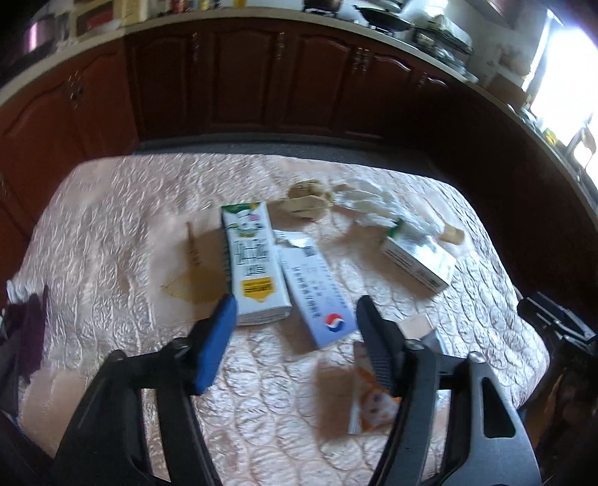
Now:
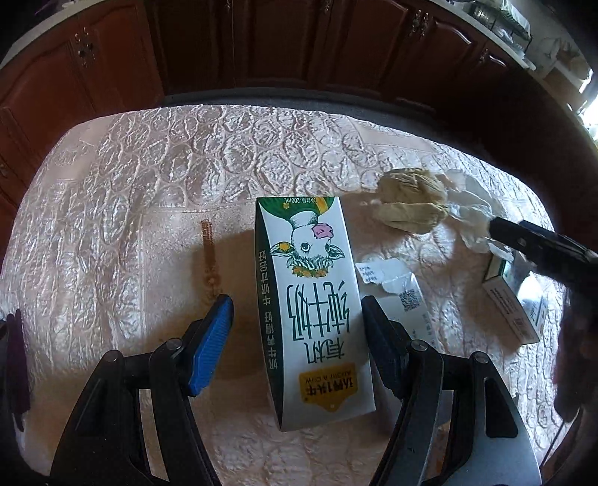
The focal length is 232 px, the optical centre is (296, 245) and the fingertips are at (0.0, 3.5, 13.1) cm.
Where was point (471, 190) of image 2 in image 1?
[364, 189]
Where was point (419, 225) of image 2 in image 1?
[312, 211]
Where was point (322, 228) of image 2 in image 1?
[253, 216]
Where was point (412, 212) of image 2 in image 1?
[302, 203]
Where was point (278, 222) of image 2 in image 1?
[230, 215]
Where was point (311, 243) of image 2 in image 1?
[248, 223]
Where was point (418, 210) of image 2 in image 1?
[304, 200]
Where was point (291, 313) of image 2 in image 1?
[236, 253]
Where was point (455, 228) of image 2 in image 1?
[351, 216]
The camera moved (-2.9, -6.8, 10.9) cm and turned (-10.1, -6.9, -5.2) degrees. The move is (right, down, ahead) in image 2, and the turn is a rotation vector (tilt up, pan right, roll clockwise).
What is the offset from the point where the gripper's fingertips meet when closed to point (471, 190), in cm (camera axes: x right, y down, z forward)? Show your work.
In image 1: (364, 189)
Lens distortion: too large to triangulate
Estimated depth ≈ 17.5 cm
Right of the camera ≈ 17.4 cm
Down from the camera ≈ -5.4 cm
From the fingertips = (right, down, depth) - fingertips = (17.4, -5.4, 17.5) - (0.0, 3.5, 13.1) = (17.4, -8.9, 4.4) cm
If I closed now, would that point be between the fingertips? no
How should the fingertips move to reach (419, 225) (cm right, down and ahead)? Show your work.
In image 1: (312, 211)
Lens distortion: too large to triangulate
Estimated depth ≈ 14.1 cm
Right of the camera ≈ 8.4 cm
Down from the camera ≈ -1.3 cm
From the fingertips = (right, down, depth) - fingertips = (8.4, -1.3, 14.1) - (0.0, 3.5, 13.1) = (8.4, -4.8, 1.0) cm
If I closed now, would that point be between the fingertips? no
